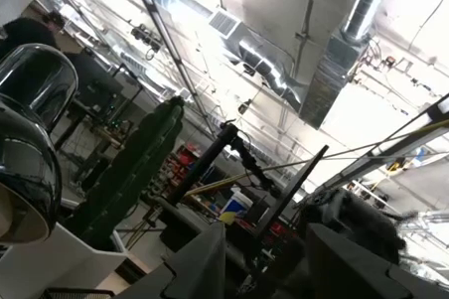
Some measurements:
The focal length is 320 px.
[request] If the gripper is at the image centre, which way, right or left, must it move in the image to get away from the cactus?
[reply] right
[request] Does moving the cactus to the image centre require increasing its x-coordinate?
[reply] yes
